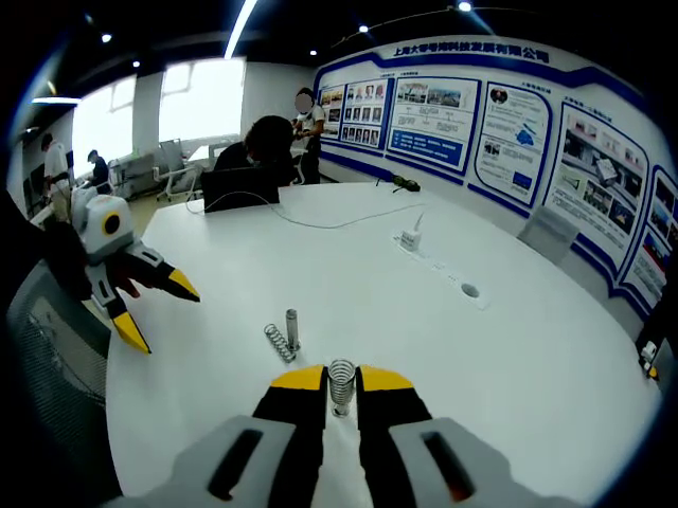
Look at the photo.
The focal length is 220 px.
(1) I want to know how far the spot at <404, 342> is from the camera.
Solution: around 10.5 in
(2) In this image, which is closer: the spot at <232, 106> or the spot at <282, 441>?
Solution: the spot at <282, 441>
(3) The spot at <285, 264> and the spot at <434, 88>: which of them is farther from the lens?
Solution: the spot at <434, 88>
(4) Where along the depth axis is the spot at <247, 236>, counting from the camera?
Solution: around 17.4 in
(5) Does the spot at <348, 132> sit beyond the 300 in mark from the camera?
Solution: nope
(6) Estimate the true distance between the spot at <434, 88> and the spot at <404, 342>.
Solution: around 104.6 in
